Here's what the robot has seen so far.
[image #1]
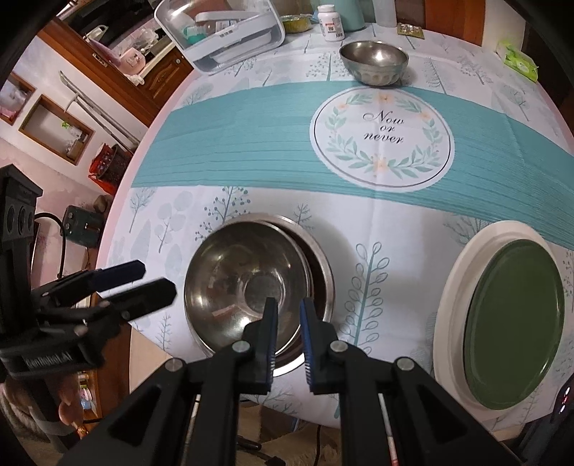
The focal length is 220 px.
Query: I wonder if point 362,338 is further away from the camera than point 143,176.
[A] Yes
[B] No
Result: B
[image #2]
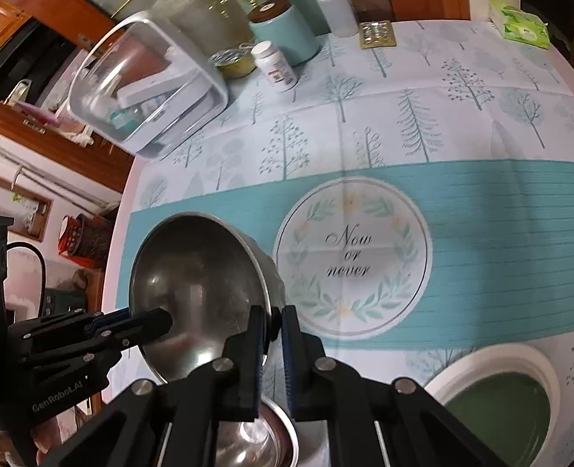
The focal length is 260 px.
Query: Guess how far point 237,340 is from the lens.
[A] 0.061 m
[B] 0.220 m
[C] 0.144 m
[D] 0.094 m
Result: D
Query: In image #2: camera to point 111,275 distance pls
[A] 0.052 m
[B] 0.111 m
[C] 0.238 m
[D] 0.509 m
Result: D
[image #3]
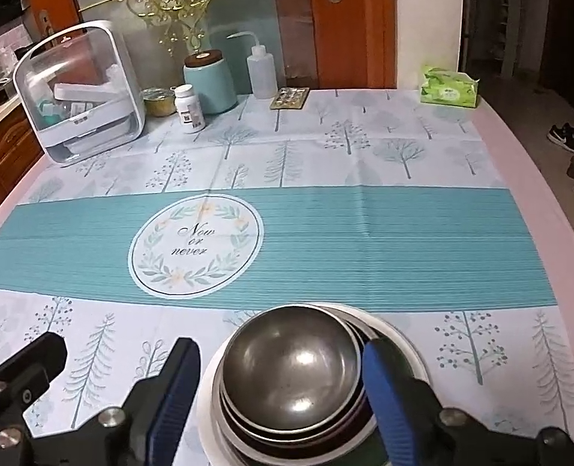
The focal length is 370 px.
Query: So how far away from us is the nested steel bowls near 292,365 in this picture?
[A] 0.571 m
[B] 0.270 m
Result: B
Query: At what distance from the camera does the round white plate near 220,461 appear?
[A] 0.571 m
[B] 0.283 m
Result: B
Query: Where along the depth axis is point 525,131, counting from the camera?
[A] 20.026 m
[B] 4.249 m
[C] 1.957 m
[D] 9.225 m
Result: C
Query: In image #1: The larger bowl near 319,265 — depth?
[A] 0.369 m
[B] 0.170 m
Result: B
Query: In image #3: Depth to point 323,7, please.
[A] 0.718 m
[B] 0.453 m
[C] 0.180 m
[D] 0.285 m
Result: A
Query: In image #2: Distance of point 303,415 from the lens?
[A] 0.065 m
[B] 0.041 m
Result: A
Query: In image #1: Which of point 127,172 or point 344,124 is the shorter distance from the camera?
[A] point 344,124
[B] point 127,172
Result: A
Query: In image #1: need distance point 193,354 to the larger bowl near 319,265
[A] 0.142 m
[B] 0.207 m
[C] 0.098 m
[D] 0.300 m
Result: B
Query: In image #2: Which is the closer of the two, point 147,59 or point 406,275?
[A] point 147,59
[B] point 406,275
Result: B
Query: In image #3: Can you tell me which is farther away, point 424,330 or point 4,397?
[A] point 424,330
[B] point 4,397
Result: A
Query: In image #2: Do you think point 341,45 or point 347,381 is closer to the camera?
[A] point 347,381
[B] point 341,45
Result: A
